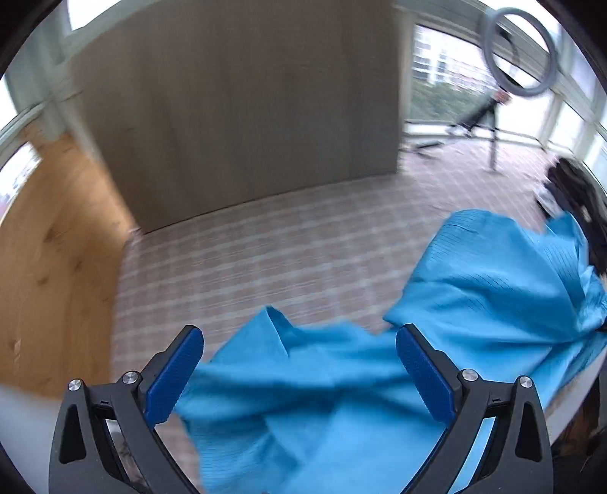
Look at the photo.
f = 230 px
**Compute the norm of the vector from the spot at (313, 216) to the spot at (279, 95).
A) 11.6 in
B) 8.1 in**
B)

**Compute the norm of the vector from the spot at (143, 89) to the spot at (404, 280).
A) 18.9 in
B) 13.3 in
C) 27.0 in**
A)

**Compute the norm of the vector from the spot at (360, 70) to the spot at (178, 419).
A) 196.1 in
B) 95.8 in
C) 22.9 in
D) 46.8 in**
C)

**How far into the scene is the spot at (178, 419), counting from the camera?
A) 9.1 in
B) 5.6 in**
A)

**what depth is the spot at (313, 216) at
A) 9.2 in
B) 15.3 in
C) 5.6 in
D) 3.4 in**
B)

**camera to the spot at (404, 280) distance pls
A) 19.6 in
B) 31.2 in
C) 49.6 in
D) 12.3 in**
D)

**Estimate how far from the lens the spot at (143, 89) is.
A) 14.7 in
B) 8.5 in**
B)

